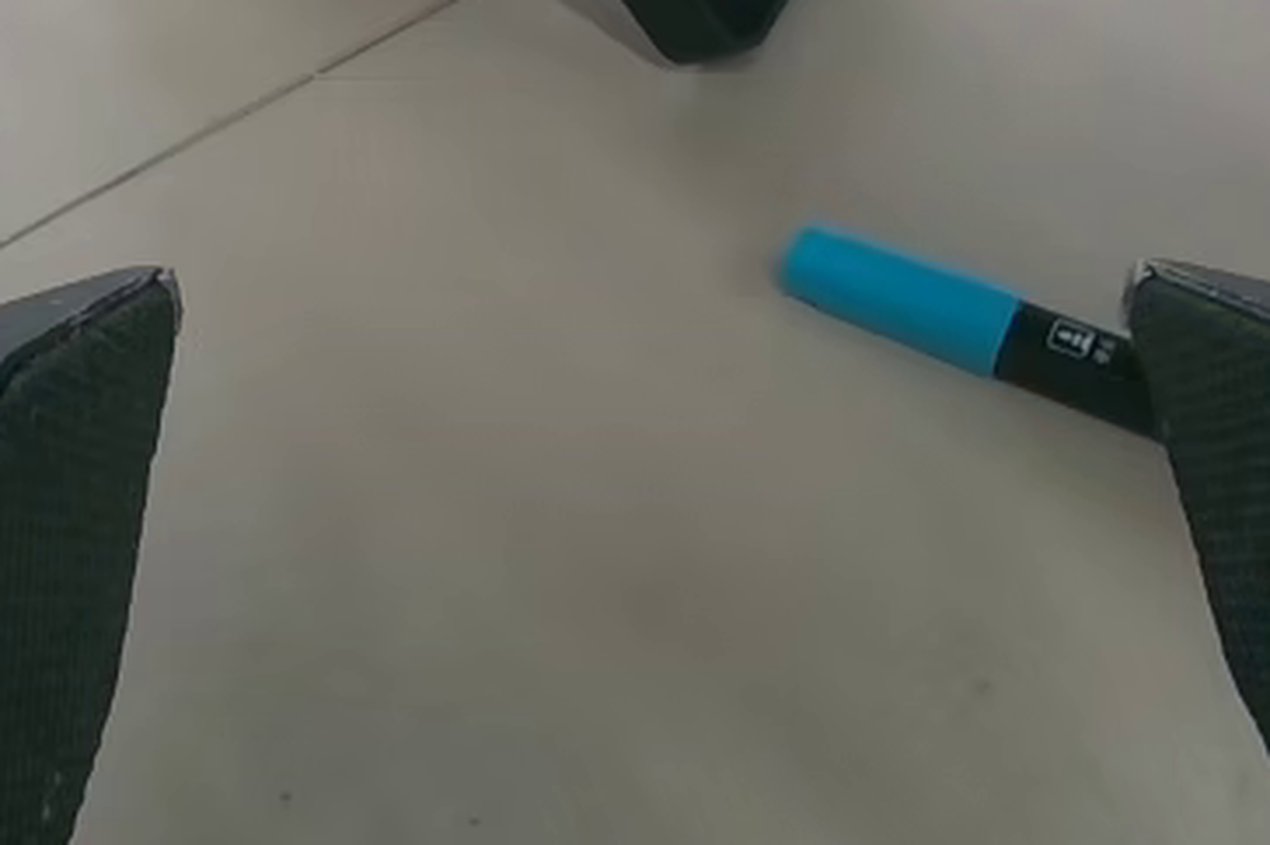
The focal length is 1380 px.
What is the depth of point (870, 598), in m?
0.17
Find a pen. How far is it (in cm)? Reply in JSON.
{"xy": [943, 312], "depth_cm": 19.1}
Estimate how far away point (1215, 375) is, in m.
0.09
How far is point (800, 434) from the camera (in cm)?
18.5
